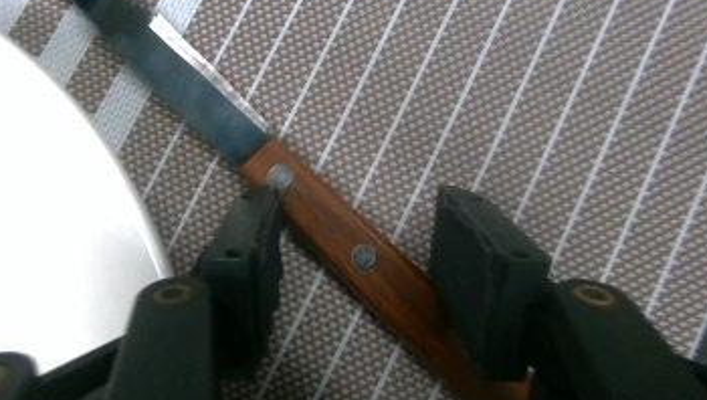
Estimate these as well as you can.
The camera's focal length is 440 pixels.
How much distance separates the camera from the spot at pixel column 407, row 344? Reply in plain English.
Looks like 0.110m.
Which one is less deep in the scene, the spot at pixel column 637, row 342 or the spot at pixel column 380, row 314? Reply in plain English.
The nearer one is the spot at pixel column 637, row 342.
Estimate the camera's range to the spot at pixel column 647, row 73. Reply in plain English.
Roughly 0.125m.
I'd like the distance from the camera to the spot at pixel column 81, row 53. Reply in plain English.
I'd say 0.118m.
